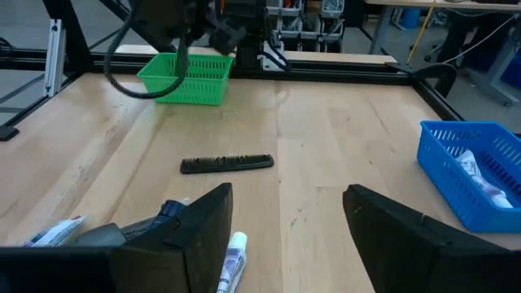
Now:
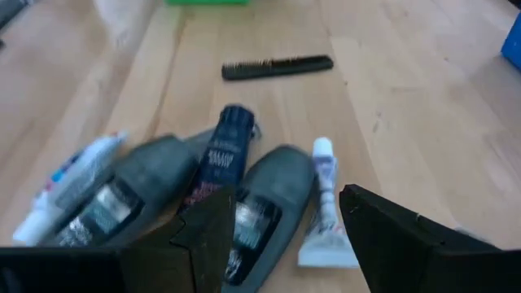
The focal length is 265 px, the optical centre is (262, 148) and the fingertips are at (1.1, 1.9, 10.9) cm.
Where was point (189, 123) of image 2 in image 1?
[141, 209]
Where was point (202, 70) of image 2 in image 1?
[166, 163]
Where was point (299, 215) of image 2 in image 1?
out of view
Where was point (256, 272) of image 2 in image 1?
out of view
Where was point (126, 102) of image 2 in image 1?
[97, 188]
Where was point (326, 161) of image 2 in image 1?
[233, 254]
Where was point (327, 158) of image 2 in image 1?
[236, 251]
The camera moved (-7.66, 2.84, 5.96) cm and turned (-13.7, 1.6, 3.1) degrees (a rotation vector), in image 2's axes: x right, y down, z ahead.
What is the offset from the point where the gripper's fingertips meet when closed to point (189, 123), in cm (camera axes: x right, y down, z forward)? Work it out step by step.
Match in image 1: (141, 209)
Lens distortion: small
Corrected for the turn = (141, 209) rotated by (13.7, -1.6, -3.1) degrees = (137, 151)
Shift in x = 137 - 189 = -52 px
Pixels from centre = 137 - 262 = -125 px
Depth = (focal length * move right - pixels from centre * move ahead) / shift = (265 * (-7.66) - (-125) * 5.96) / (-52) = (-2029.9 - (-745)) / (-52) = -1284.9 / (-52) = 24.7 cm
Right of the camera = (x - centre x) * depth / focal length = (189 - 262) * 24.7 / 265 = -6.8 cm
Down from the camera = (y - centre y) * depth / focal length = (123 - 148) * 24.7 / 265 = -2.3 cm
Offset = (right, down, depth) - fingertips = (-6.8, -2.3, 24.7) - (1.1, 1.9, 10.9) = (-7.9, -4.2, 13.8) cm
Between the fingers? no
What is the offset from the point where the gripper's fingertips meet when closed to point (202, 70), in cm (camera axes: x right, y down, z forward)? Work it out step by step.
Match in image 1: (166, 163)
Lens distortion: small
Corrected for the turn = (166, 163) rotated by (13.7, -1.6, -3.1) degrees = (155, 104)
Shift in x = 155 - 202 = -47 px
Pixels from centre = 155 - 262 = -107 px
Depth = (focal length * move right - pixels from centre * move ahead) / shift = (265 * (-7.66) - (-107) * 5.96) / (-47) = (-2029.9 - (-637.72)) / (-47) = -1392.18 / (-47) = 29.6 cm
Right of the camera = (x - centre x) * depth / focal length = (202 - 262) * 29.6 / 265 = -6.7 cm
Down from the camera = (y - centre y) * depth / focal length = (70 - 148) * 29.6 / 265 = -8.7 cm
Offset = (right, down, depth) - fingertips = (-6.7, -8.7, 29.6) - (1.1, 1.9, 10.9) = (-7.8, -10.6, 18.7) cm
Between the fingers? no
